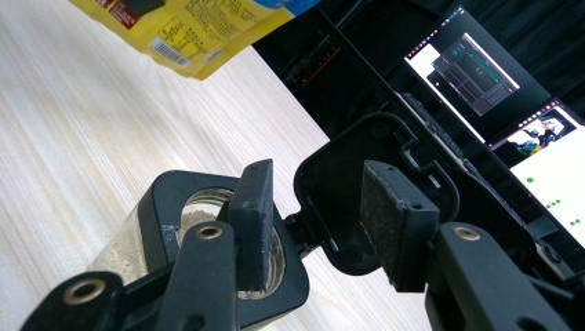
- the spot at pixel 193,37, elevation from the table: 3.5 inches
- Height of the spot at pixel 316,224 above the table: 3.7 inches
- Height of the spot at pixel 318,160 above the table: 4.4 inches
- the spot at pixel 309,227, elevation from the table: 3.5 inches
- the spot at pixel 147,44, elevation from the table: 2.4 inches
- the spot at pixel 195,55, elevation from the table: 2.9 inches
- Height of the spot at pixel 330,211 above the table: 4.1 inches
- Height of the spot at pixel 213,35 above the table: 3.9 inches
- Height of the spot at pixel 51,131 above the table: 0.0 inches
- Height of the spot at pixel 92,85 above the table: 0.0 inches
